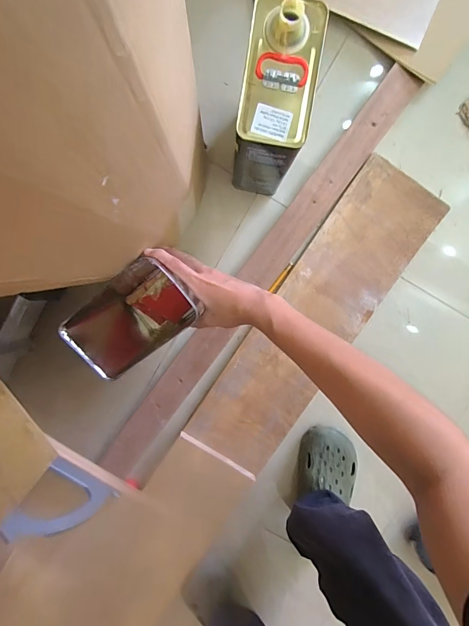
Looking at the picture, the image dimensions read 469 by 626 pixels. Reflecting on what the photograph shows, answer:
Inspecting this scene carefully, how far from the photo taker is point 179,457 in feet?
2.277

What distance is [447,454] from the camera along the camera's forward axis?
0.236 meters

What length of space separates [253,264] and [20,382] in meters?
0.502

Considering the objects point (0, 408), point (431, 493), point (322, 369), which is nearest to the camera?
point (431, 493)

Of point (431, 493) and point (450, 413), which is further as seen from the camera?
point (450, 413)

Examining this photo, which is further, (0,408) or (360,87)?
(360,87)

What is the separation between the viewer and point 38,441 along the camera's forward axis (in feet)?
1.126

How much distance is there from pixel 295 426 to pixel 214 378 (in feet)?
0.712

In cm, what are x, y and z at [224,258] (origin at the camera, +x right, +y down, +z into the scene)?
(-1.9, -10.7, 66.3)

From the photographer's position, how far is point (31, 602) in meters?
0.480

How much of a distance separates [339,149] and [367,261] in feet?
0.711

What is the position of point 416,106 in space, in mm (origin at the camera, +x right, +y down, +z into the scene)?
(347, -394, 644)

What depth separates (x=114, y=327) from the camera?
0.645m

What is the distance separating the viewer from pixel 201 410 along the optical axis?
687 mm

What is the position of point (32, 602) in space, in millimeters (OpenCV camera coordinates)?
(-287, 412, 482)

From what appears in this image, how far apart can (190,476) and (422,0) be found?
100.1 centimetres

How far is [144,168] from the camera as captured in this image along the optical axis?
262mm

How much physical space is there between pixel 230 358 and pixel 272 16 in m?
0.525

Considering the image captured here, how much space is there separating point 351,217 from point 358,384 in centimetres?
45.4

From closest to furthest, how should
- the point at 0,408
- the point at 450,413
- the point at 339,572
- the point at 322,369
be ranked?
the point at 322,369 < the point at 0,408 < the point at 339,572 < the point at 450,413

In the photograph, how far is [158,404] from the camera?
0.691 m

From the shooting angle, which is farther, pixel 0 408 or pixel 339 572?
pixel 339 572

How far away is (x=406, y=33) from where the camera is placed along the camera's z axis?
0.620 m
